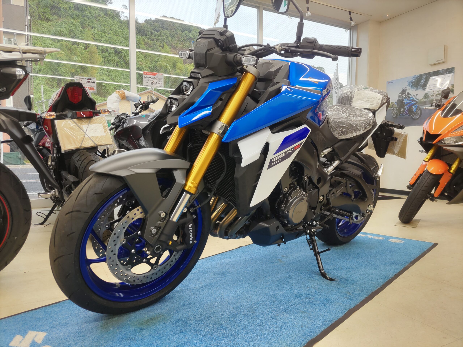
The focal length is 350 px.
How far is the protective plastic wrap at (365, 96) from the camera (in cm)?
206.2
